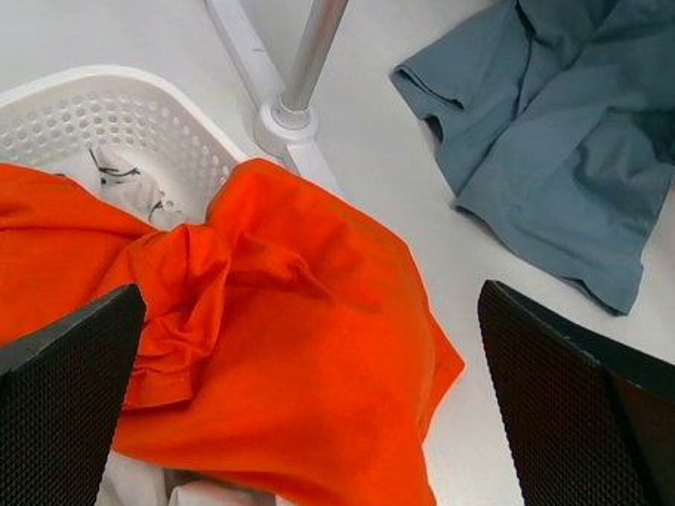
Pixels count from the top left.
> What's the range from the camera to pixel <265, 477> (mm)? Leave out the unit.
324
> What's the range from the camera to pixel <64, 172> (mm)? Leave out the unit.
378
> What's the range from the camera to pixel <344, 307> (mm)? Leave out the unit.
336
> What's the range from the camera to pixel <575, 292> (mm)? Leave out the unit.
524
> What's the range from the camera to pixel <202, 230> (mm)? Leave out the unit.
339
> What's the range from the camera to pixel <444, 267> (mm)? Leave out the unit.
507
